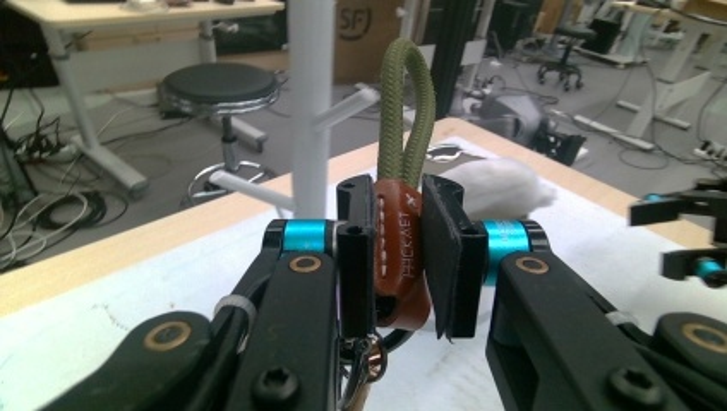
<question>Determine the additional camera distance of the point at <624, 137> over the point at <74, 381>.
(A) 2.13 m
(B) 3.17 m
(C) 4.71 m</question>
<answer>A</answer>
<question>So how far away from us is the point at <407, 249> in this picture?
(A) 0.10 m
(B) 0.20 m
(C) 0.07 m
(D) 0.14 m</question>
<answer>A</answer>
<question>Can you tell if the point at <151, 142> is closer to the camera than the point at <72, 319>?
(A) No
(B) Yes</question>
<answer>A</answer>
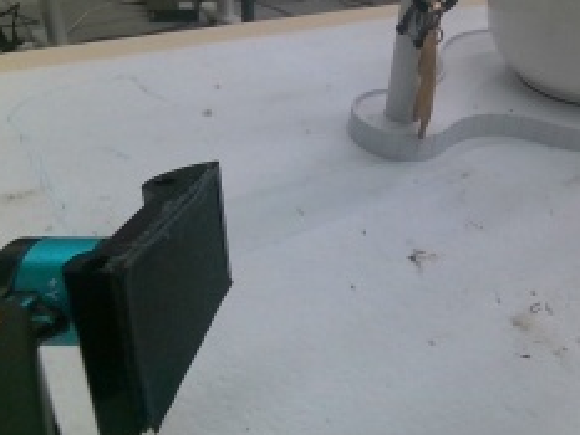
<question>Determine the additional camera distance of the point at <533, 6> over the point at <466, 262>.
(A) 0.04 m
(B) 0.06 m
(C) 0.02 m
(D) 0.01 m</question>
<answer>B</answer>
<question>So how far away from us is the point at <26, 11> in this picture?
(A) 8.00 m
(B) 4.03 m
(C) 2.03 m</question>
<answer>C</answer>
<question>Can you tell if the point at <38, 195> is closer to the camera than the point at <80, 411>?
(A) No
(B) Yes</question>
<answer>A</answer>
